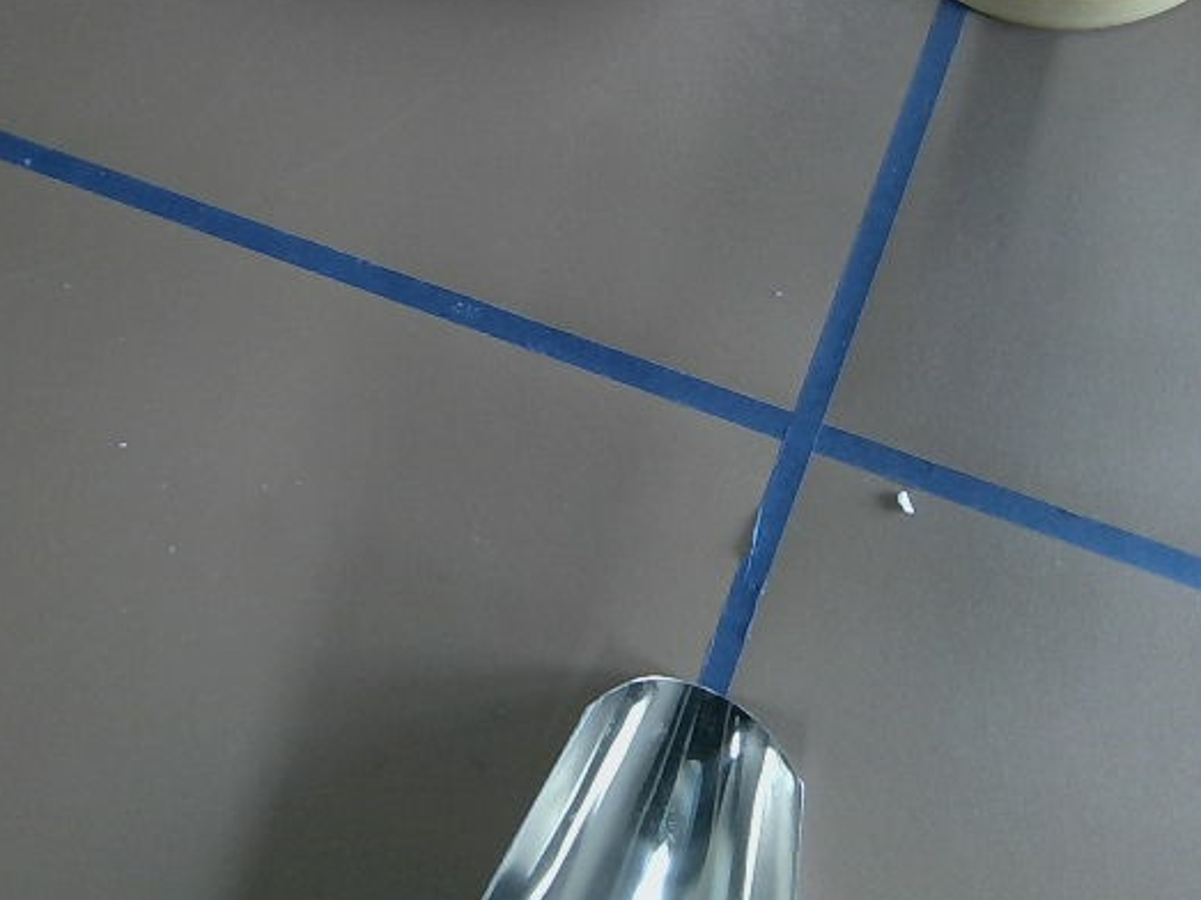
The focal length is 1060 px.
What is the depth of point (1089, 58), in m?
0.361
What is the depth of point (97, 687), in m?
0.355
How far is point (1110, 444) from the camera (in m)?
0.346
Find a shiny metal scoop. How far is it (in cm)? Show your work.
Pixel: (667, 811)
Edge pixels: (536, 801), (800, 801)
Apparent size = 800 − 536 = 264 px
Real size ≈ 8.3 cm
Depth = focal length × real size ÷ apparent size = 1060 × 8.3 ÷ 264 = 33.3 cm
